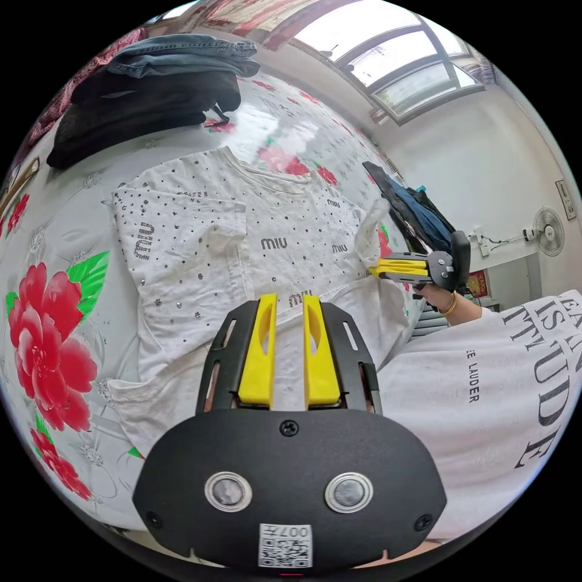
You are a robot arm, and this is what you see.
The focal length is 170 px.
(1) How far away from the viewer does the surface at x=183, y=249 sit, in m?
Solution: About 0.174 m
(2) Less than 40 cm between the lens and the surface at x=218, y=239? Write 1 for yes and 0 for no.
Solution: 1
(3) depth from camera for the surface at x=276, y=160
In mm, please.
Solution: About 308 mm
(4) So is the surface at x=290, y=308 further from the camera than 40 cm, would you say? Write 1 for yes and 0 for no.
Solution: 0
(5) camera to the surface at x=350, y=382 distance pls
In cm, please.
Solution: About 6.5 cm
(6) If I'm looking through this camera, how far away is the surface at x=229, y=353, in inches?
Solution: About 3.0 in
